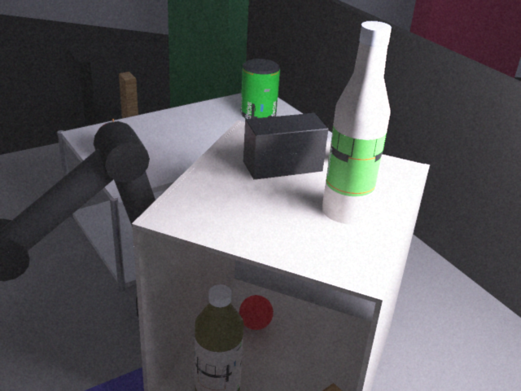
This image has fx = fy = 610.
> What is the distance between the camera and the bottle located at (218, 344)?
roughly 81.3 cm
> Please compare the box located at (284, 145) and the can located at (260, 88) and say which is nearer to the camera.
the box
> Say whether the ball located at (256, 312) is located less than 240 cm from the camera that shot this.
yes
> Would you say pixel (258, 54) or pixel (279, 331) is farther from the camera?
pixel (258, 54)
> What is the distance between the can located at (260, 88) and the box located at (284, 145), measured point to point?
roughly 43.3 cm
> Tell me the distance from the viewpoint to pixel (180, 99).
roughly 296.4 cm
> Depth of pixel (116, 248) from the viewer?
roughly 103.1 cm
> From the camera, how far is pixel (317, 334)?
roughly 101.5 cm
